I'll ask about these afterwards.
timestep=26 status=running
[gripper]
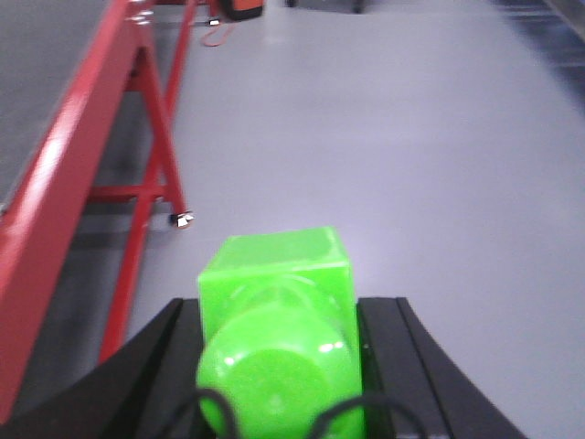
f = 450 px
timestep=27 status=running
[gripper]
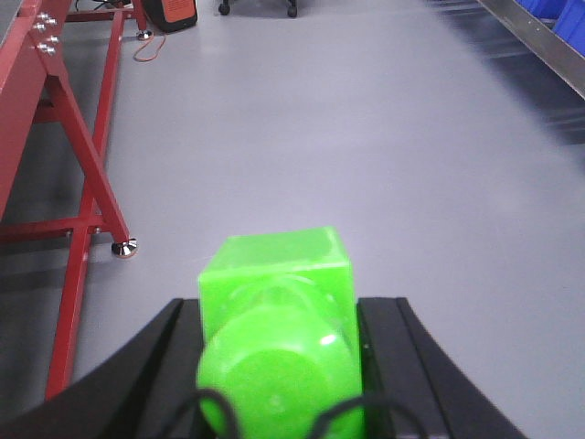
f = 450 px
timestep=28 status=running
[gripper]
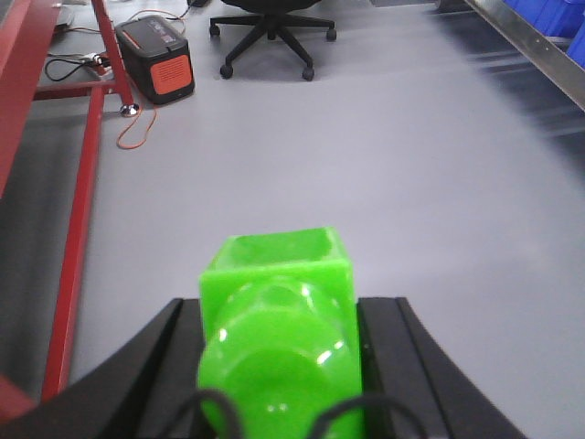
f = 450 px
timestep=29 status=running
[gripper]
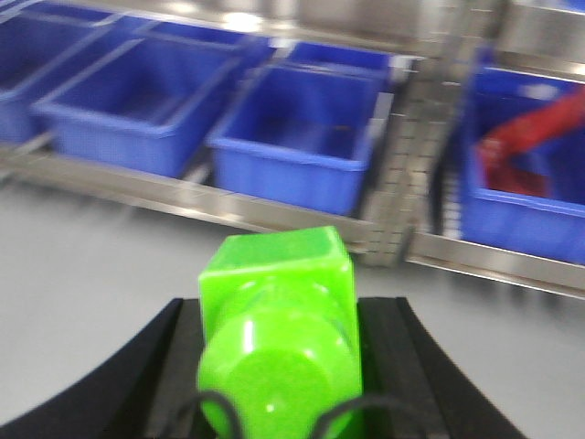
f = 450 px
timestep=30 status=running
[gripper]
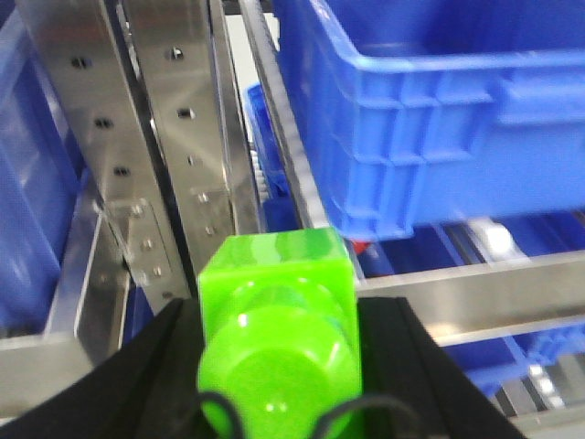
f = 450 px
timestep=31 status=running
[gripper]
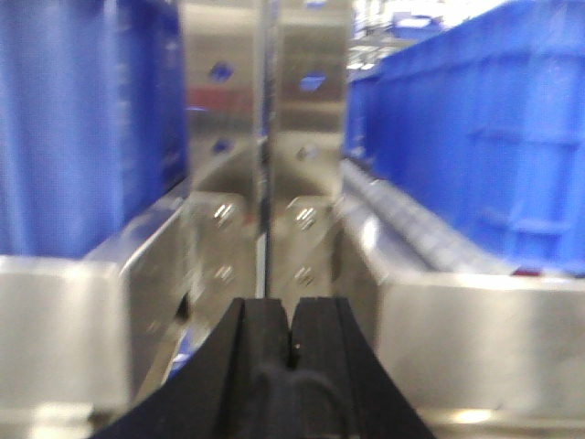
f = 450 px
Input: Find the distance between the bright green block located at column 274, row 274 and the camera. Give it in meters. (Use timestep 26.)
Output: Roughly 0.10 m from the viewpoint.
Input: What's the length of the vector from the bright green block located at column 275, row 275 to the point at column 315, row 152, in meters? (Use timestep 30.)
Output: I'd say 0.36 m.
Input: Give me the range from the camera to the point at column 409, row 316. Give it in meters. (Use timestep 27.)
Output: Maybe 0.11 m.
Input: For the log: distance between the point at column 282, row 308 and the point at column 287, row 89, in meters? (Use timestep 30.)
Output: Somewhere around 0.53 m.
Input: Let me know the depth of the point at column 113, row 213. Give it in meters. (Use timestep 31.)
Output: Maybe 0.27 m.
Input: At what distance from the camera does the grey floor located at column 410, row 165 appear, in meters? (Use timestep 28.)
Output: The camera is 1.72 m from the grey floor located at column 410, row 165.
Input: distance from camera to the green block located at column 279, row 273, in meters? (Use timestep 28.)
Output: Maybe 0.10 m.
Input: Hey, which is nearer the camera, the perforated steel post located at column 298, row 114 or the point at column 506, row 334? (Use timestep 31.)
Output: the point at column 506, row 334
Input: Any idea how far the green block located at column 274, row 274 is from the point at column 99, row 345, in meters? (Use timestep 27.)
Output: I'd say 1.30 m.
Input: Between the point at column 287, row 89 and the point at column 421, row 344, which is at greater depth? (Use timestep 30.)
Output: The point at column 287, row 89 is the more distant one.
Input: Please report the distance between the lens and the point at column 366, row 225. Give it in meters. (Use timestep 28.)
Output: It's roughly 1.52 m from the lens.
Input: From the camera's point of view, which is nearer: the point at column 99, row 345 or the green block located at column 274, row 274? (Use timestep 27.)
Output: Going with the green block located at column 274, row 274.
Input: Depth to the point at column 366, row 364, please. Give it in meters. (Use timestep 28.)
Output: The depth is 0.10 m.
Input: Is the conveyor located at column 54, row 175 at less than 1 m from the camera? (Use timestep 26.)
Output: yes
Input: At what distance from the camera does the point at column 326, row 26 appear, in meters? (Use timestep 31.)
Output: 0.27 m.
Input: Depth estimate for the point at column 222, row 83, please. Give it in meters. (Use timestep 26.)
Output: The depth is 2.09 m.
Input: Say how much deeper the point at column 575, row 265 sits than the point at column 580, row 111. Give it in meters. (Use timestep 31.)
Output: Around 0.05 m, I think.
